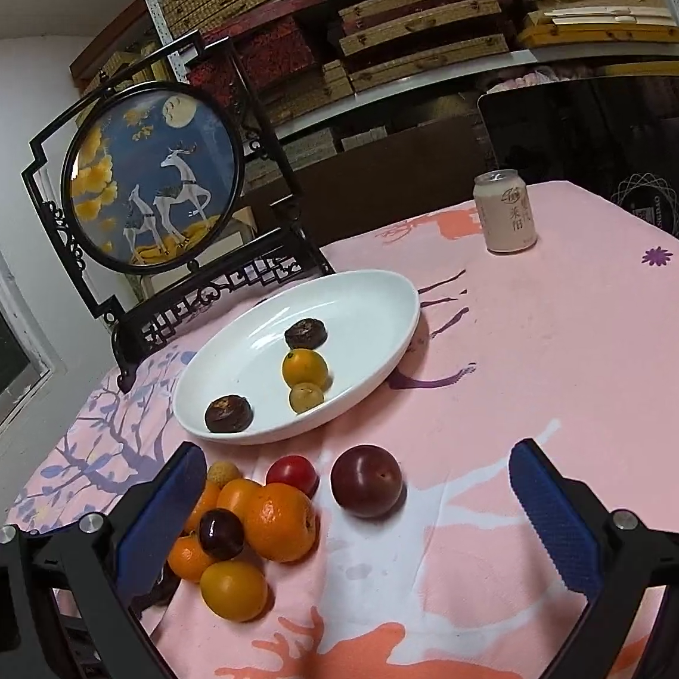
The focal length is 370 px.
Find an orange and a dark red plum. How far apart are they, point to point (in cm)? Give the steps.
Orange: pixel (281, 521), depth ≈ 17.1 cm
Dark red plum: pixel (366, 480), depth ≈ 18.1 cm
Offset in the image plane ≈ 4.9 cm
Depth offset = 18.1 − 17.1 = 1.0 cm
Distance = √(offset in the image plane² + depth offset²) = √(4.9² + 1.0²) = 5.0 cm
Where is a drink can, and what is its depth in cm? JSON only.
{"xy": [504, 211], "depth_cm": 36.8}
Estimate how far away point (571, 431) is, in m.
0.183
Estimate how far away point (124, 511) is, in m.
0.069
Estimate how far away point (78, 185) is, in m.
0.410
